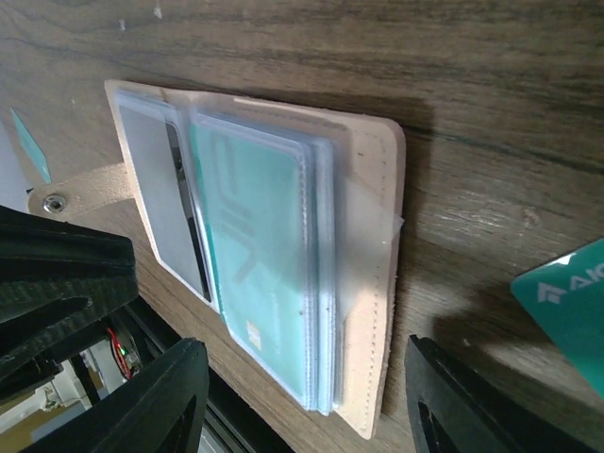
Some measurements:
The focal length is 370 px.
Between the counter @ x=472, y=76 and the spot at pixel x=278, y=273, what's the distance?
Options: 4 centimetres | 7 centimetres
Answer: 7 centimetres
Where along the depth axis is the spot at pixel x=312, y=423, counting from the camera?
Options: 9 centimetres | 29 centimetres | 50 centimetres | 16 centimetres
Answer: 16 centimetres
Now find how far the spot at pixel x=29, y=343 is from the spot at pixel x=258, y=313.
Options: 7 centimetres | 3 centimetres
Answer: 7 centimetres
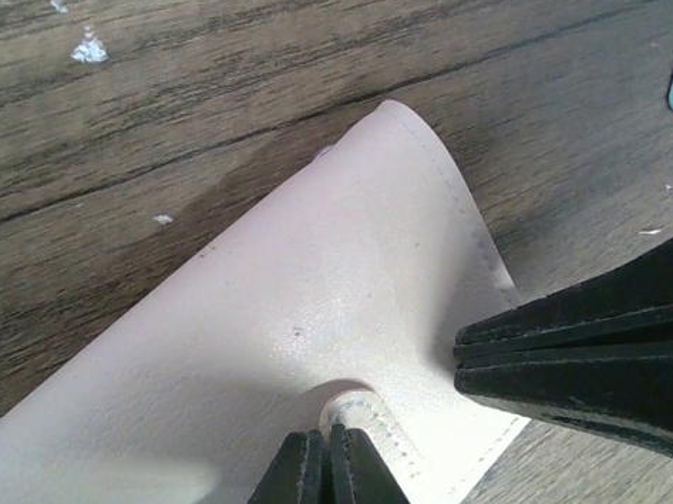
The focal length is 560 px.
Between the card holder @ x=289, y=312 and the spot at pixel x=621, y=37, what's the distance?
Options: 23 centimetres | 5 centimetres | 46 centimetres | 11 centimetres
Answer: 11 centimetres
Where along the depth axis is the card holder @ x=289, y=312, counting from the camera?
Options: 47 centimetres | 9 centimetres | 27 centimetres | 16 centimetres
Answer: 9 centimetres
Now find how far the spot at pixel x=191, y=410 is from the spot at pixel x=60, y=39.
Options: 6 centimetres | 3 centimetres
Answer: 6 centimetres
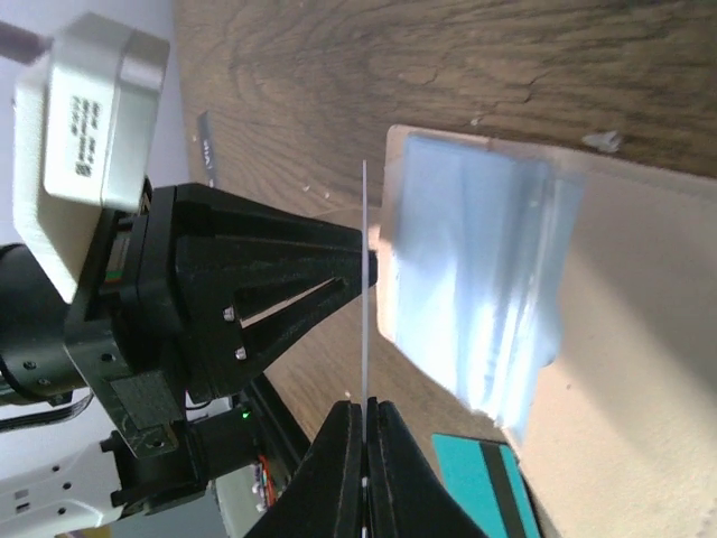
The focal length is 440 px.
Between the spot at pixel x=309, y=55 and the spot at pixel x=621, y=48, what's the distance?
Options: 9 centimetres | 18 centimetres
Answer: 18 centimetres
Where along the depth axis is the credit card @ x=468, y=480, counting from the camera?
Options: 19 centimetres | 9 centimetres | 4 centimetres
Answer: 19 centimetres
Now find how far the credit card @ x=468, y=480 is from the spot at pixel x=263, y=420.
Options: 30 centimetres | 17 centimetres | 53 centimetres
Answer: 30 centimetres
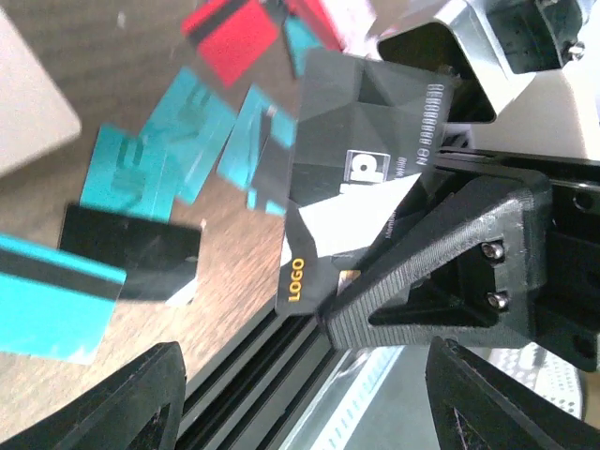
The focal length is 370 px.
Between the black credit card @ x=366, y=142 and the spot at pixel x=403, y=247, what's the distance?
Options: 4 centimetres | 2 centimetres
Answer: 4 centimetres
Where along the depth axis is the spot at pixel x=403, y=247, counting from the camera?
Options: 13 centimetres | 7 centimetres | 2 centimetres | 4 centimetres
Answer: 13 centimetres
Now find how far the spot at pixel x=327, y=109 is from the spot at pixel x=576, y=327.
Options: 11 centimetres | 5 centimetres
Answer: 11 centimetres
